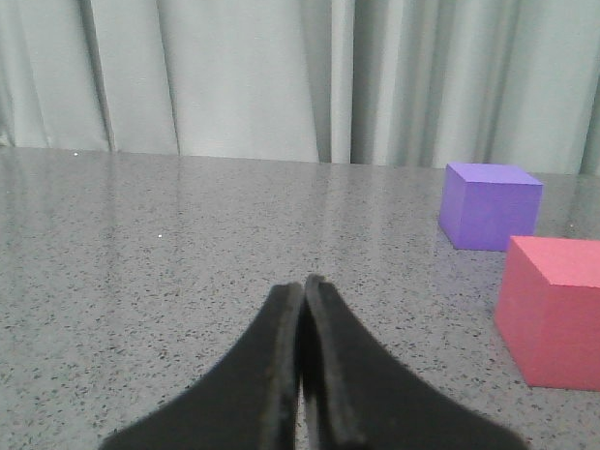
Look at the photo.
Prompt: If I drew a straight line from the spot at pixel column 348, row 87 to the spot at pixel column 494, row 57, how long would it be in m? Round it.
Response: 0.20

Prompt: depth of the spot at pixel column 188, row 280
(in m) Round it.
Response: 0.34

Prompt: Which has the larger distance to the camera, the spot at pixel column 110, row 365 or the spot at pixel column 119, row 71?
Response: spot at pixel column 119, row 71

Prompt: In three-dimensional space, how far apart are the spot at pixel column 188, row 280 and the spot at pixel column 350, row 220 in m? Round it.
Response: 0.18

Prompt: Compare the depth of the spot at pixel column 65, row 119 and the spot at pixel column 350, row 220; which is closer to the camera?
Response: spot at pixel column 350, row 220

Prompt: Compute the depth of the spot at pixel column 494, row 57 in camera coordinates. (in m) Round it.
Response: 0.62

